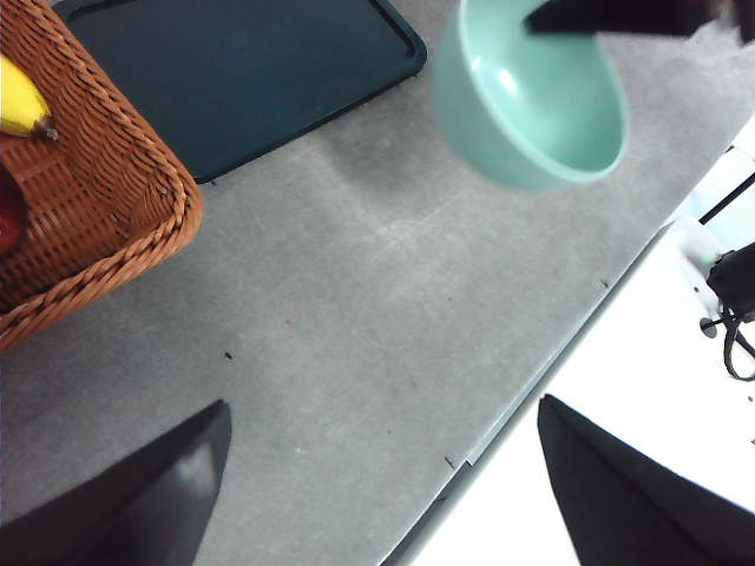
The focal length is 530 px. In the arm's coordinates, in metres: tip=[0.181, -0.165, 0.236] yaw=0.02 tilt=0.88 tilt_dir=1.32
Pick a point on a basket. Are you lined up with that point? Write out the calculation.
Basket: at (96, 201)
Spot straight below the gripper: (275, 504)
Offset right in the picture ≈ -0.126 m
Offset up in the picture ≈ 0.167 m
Picture right, in the arm's axes = (cos(yaw), sin(yaw)) = (cos(0.02), sin(0.02)) = (1.000, 0.020)
Picture up, in the arm's axes = (-sin(yaw), cos(yaw)) = (-0.020, 1.000)
Move = offset right × picture right + offset up × picture up = -0.126 × (1.000, 0.020) + 0.167 × (-0.020, 1.000) = (-0.129, 0.164) m
New position = tip + move = (0.181, -0.165) + (-0.129, 0.164) = (0.052, -0.001) m
Length of the move = √((-0.129)² + 0.164²) = 0.209 m
Lined up (within 0.02 m)? 0.209 ≥ 0.02, so no
